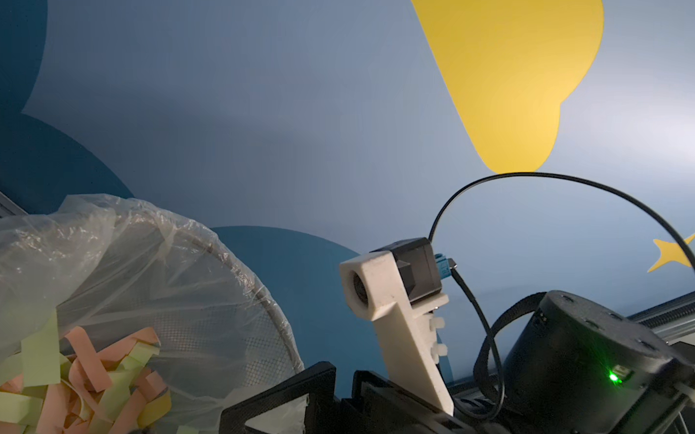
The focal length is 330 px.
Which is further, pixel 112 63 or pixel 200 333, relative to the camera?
pixel 112 63

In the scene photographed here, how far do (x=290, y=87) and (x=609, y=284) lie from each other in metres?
0.536

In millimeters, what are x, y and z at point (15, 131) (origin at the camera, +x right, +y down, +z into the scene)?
(-414, -101, 381)

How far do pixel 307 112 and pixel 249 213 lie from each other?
0.153 meters

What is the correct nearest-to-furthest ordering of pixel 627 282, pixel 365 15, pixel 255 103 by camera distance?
pixel 365 15 < pixel 255 103 < pixel 627 282

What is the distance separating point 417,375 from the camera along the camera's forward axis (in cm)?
16.5

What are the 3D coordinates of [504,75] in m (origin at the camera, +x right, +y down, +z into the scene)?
(0.166, -0.140, 0.377)

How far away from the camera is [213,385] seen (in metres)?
0.306

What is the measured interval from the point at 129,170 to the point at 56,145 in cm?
9.1

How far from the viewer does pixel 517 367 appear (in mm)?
194

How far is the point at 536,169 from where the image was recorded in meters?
0.432

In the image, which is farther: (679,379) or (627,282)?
(627,282)

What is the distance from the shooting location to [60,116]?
0.375 m

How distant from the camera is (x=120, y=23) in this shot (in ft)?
1.091

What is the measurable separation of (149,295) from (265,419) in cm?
14.2

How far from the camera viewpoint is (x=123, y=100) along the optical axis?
368 millimetres

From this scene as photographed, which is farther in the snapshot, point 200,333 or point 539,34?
point 539,34

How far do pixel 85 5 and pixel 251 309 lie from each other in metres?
0.334

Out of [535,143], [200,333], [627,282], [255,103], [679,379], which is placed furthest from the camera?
[627,282]

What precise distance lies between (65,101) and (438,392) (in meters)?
0.479

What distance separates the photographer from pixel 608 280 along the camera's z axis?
0.524 metres

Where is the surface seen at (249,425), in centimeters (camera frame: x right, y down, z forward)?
(-6.3, 12.5, 19.8)

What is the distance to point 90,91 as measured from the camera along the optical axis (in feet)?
1.189
